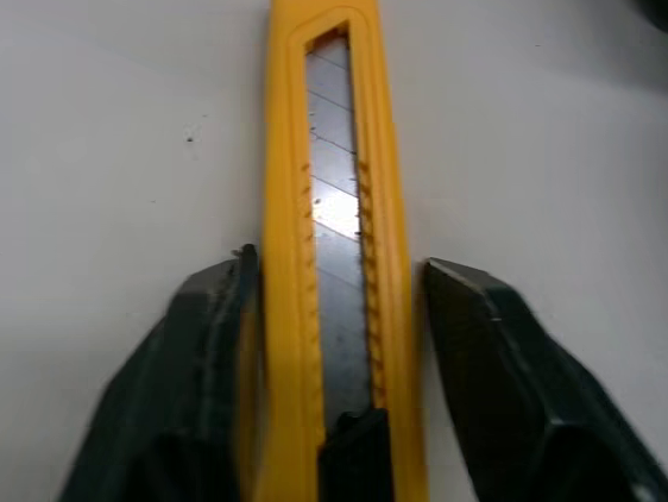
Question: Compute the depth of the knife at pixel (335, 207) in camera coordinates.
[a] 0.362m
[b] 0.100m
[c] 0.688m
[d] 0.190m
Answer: [b] 0.100m

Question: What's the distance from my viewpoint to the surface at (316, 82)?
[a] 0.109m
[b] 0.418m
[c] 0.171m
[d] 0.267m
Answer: [a] 0.109m

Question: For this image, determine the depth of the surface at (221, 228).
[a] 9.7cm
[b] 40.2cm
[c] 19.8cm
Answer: [a] 9.7cm

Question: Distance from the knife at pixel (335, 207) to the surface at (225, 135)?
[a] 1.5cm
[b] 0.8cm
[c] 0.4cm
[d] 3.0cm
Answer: [d] 3.0cm

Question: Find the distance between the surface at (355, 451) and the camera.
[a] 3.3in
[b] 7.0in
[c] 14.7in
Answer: [a] 3.3in

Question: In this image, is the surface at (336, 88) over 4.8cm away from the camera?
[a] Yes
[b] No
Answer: [a] Yes

